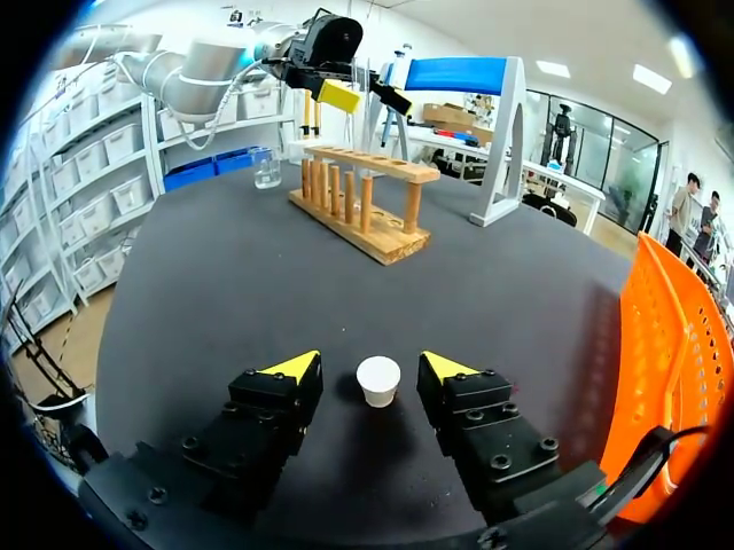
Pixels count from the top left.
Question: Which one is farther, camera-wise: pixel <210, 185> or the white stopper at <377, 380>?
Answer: Pixel <210, 185>.

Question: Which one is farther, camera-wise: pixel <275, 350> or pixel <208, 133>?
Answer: Pixel <208, 133>.

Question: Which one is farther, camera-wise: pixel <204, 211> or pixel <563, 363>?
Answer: Pixel <204, 211>.

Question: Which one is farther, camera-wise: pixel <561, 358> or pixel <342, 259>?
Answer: Pixel <342, 259>.

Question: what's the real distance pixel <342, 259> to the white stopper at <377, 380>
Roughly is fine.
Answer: 148 millimetres.

